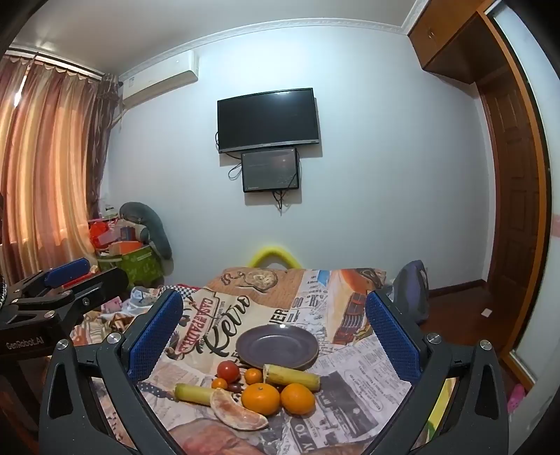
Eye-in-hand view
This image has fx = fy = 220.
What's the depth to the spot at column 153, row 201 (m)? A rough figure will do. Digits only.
1.7
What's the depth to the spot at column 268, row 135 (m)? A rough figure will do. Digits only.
1.4
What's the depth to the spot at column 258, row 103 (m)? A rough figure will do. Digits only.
1.4
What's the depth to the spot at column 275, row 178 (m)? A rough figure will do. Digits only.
1.4
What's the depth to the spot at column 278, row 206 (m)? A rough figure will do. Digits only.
1.6
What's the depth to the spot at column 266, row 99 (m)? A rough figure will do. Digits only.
1.4
